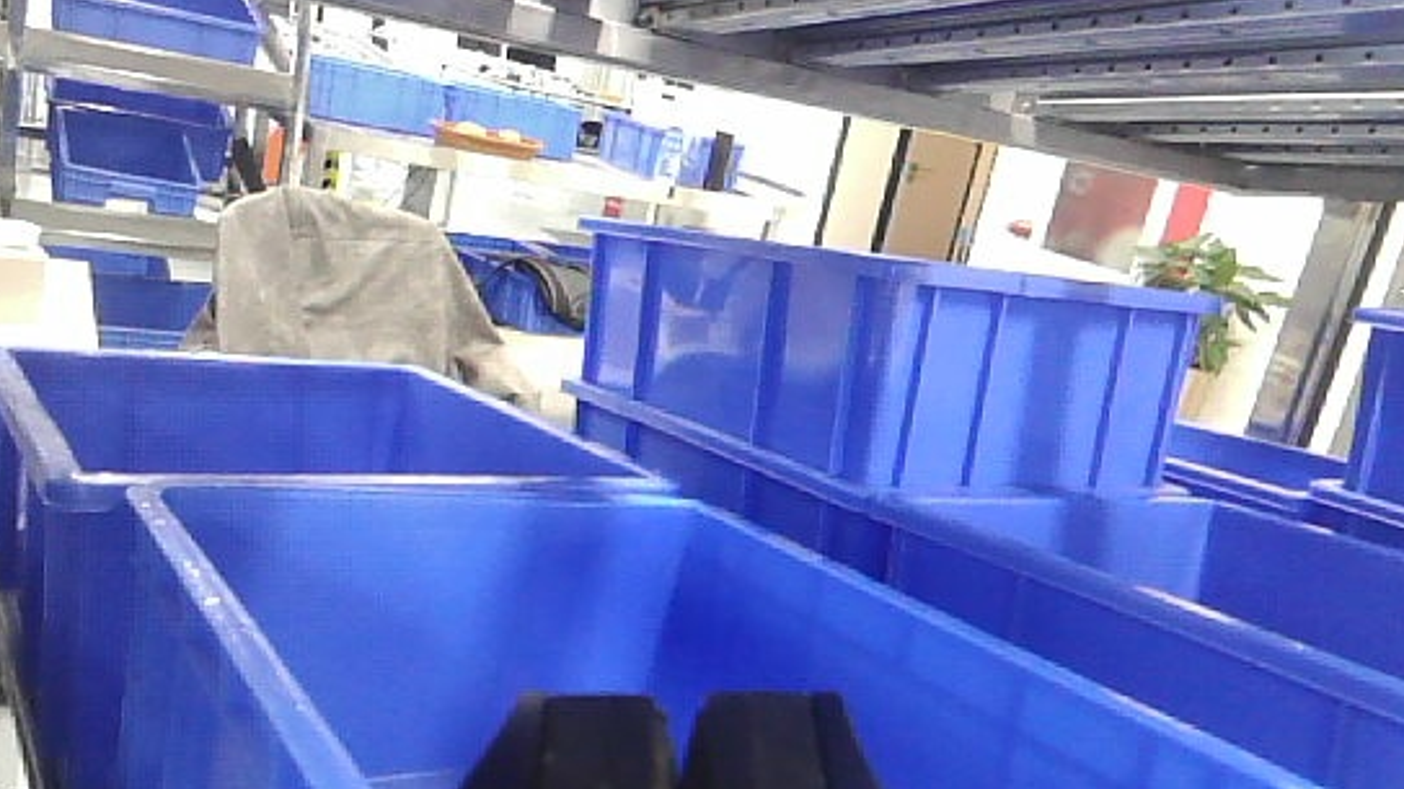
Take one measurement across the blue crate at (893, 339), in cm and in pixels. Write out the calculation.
Actual size ≈ 15.8 cm
Edge pixels: (875, 485), (904, 259)
Size in pixels = √((904 − 875)² + (485 − 259)²) = 228 px
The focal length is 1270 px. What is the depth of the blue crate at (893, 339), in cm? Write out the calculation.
Distance from the camera = focal length × actual size ÷ size in pixels = 1270 × 15.8 ÷ 228 = 88.0 cm
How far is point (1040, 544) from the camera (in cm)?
88.3
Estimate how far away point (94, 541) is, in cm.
57.6
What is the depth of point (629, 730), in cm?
10.6
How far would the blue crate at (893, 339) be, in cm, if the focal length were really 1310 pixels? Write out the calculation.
Distance from the camera = focal length × actual size ÷ size in pixels = 1310 × 15.8 ÷ 228 = 90.8 cm
